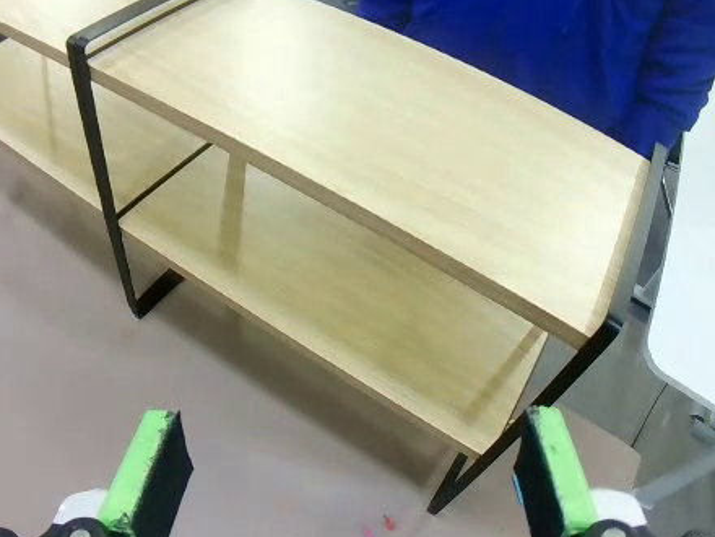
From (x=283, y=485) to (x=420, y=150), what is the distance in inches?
14.41

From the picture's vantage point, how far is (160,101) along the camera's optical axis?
1.212 ft

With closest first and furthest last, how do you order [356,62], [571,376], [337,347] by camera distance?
[571,376] < [356,62] < [337,347]

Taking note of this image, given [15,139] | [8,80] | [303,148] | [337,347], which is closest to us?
[303,148]

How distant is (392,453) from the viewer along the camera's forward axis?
1.965 feet

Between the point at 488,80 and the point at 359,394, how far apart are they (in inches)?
14.18

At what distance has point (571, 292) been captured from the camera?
1.053 feet

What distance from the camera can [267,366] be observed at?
0.640 m

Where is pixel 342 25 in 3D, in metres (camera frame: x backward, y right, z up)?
(-0.463, -0.011, 0.204)

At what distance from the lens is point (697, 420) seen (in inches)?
65.35

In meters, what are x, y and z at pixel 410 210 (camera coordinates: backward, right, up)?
(-0.338, 0.031, 0.033)

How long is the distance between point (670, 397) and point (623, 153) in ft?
5.275

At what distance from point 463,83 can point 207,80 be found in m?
0.195

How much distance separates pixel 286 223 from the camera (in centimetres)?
55.8

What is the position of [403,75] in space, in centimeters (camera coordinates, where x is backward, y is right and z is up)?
(-42.7, 3.6, 14.6)

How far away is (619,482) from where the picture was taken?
0.607 metres

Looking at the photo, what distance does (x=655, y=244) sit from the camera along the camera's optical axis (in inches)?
70.94

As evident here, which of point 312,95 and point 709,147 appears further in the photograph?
point 709,147

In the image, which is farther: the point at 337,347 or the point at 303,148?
the point at 337,347

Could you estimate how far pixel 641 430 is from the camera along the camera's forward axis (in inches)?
63.35

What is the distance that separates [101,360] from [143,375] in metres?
0.053

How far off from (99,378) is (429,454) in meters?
0.370
